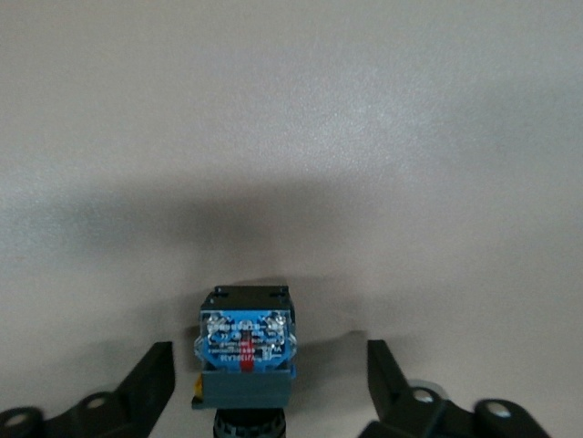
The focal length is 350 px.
Tell me the distance between the button near [246, 351] and the spot at [543, 173].
(A) 0.24 meters (B) 0.14 meters
B
How far off is the spot at [449, 136] from whoever took this picture?
(A) 0.15 meters (B) 0.09 meters
A
Compute the depth of the button near [246, 351] in camera coordinates.
(A) 0.21 meters (B) 0.13 meters (C) 0.34 meters (D) 0.55 meters
B
Compare the spot at [40, 276] with the spot at [216, 386]: which one is closer to the camera?
(A) the spot at [40, 276] (B) the spot at [216, 386]
B
So how far is the spot at [216, 386] from the spot at [40, 276]?
(A) 0.35 meters (B) 0.09 meters (C) 0.23 meters (D) 0.14 meters
B
Estimate the camera's range to the spot at [163, 229].
(A) 0.15 meters (B) 0.08 meters
A
How far is the spot at [291, 285] from me, looking through this camera?
(A) 0.15 meters (B) 0.09 meters (C) 0.05 meters (D) 0.03 meters
A
What distance separates the spot at [201, 244] from the camera?
(A) 0.15 meters (B) 0.26 meters
A
